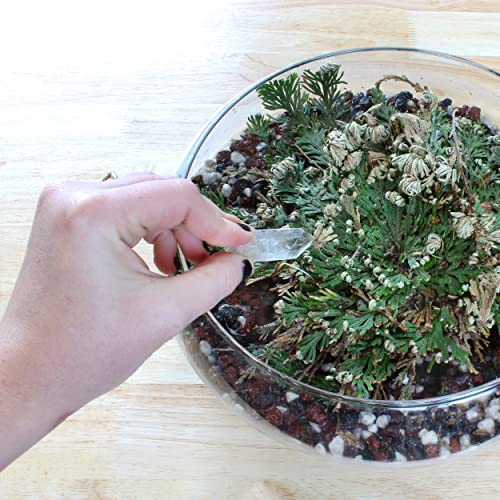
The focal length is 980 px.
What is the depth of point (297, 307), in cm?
50.7
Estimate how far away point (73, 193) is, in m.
0.446
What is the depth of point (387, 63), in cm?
64.0
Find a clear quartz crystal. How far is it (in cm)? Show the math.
Location: (275, 244)
Endpoints: (227, 250), (312, 238)
Apparent size = √((312 - 227)² + (250 - 238)²) = 86 px
Actual size ≈ 4.4 cm
Depth = focal length · actual size / apparent size = 980 · 4.4 / 86 = 50.1 cm
